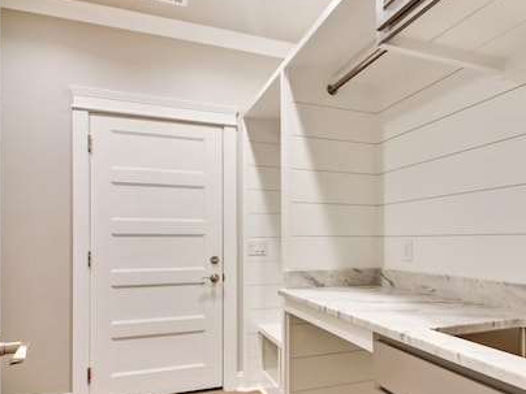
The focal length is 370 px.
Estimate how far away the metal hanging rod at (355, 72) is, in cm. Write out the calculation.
Opposite edges: (327, 93), (385, 50)
True size ≈ 36.5 cm
Size in the image = √((385 − 327)² + (93 − 50)²) = 72 px
Depth = focal length × true size ÷ size in the image = 370 × 36.5 ÷ 72 = 187.6 cm
